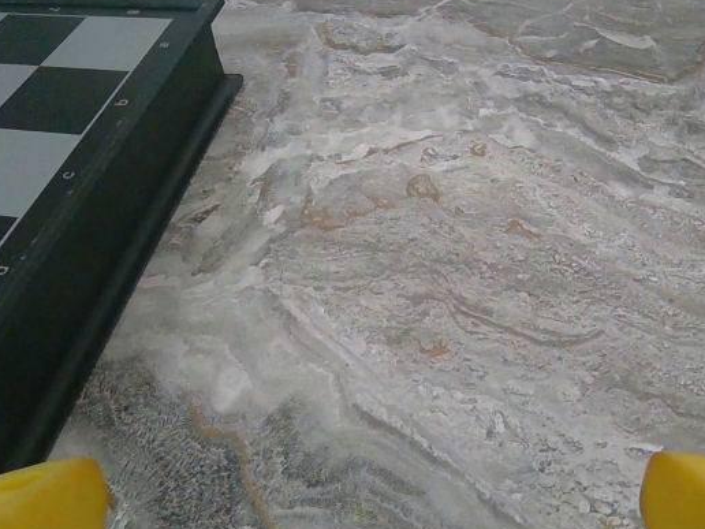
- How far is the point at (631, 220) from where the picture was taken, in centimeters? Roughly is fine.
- 20 cm
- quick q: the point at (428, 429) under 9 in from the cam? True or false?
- true
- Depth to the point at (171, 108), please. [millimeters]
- 216 mm
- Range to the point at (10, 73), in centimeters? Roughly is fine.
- 22 cm
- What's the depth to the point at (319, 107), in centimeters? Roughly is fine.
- 26 cm
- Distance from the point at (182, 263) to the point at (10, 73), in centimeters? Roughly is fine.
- 11 cm
